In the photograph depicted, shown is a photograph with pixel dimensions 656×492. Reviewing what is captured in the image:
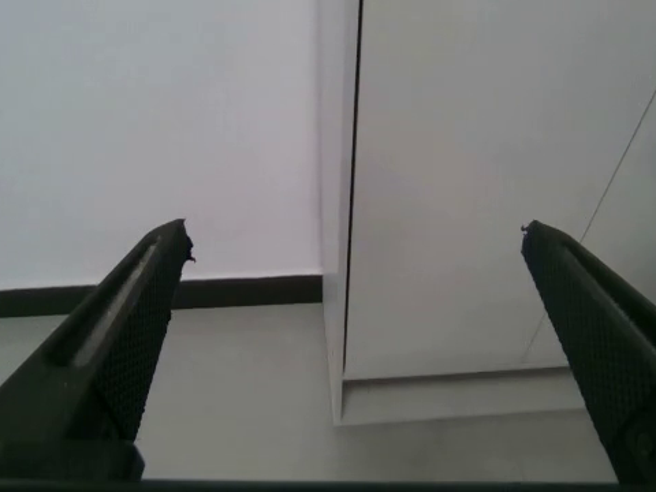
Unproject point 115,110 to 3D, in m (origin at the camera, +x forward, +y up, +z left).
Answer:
(0.512, 0.158, 0.248)

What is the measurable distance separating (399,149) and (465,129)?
4.8 cm

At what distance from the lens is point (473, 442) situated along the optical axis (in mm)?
579

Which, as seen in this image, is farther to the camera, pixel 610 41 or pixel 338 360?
pixel 338 360

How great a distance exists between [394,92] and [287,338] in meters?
0.459

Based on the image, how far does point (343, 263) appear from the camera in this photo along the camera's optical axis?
1.266ft

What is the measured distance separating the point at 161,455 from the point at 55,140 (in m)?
0.412

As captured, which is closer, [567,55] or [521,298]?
[567,55]

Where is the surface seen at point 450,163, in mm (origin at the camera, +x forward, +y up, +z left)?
(334, 62, -91)

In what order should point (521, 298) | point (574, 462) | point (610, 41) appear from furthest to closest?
point (574, 462) > point (521, 298) > point (610, 41)

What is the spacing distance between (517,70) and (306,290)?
46.7 centimetres

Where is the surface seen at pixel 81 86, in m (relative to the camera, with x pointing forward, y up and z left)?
(0.495, 0.179, 0.279)

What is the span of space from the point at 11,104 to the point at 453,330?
55.3cm

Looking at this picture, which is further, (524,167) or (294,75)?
(294,75)

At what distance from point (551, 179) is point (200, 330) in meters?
0.529

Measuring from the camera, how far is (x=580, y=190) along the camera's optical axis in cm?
36.5

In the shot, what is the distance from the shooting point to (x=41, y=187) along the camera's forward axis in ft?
1.838

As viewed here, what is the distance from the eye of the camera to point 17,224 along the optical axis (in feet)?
1.926

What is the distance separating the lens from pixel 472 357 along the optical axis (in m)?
0.505

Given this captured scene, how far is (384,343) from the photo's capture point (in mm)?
467

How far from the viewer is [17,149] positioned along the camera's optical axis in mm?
529

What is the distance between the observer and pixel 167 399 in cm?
60.5

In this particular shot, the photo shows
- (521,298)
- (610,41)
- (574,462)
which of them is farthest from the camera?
(574,462)
